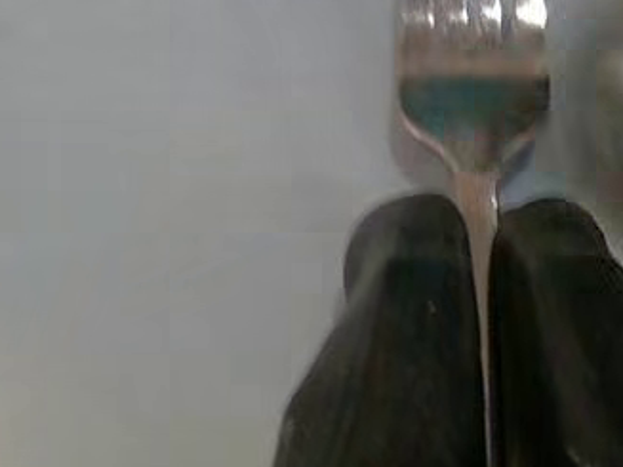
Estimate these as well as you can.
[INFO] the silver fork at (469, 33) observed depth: 12 centimetres
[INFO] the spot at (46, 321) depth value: 11 centimetres
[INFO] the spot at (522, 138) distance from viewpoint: 11 centimetres
